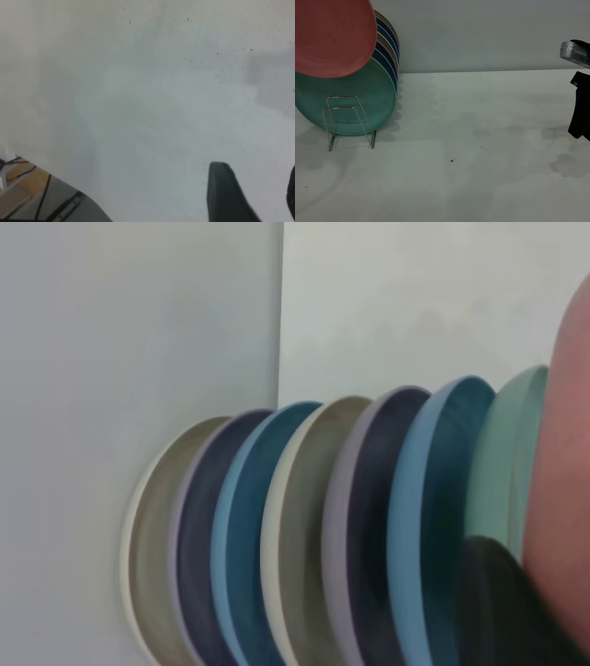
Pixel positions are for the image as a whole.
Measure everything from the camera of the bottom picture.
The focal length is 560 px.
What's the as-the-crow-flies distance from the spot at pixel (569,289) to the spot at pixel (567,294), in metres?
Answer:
0.003 m
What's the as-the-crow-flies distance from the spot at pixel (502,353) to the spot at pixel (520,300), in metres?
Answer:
0.036 m
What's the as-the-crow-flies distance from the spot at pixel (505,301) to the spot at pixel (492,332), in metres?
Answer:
0.022 m
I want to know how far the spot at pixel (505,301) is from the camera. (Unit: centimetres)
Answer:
38.5 cm
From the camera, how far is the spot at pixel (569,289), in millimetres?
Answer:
357 mm
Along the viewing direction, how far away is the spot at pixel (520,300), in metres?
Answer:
0.378 m
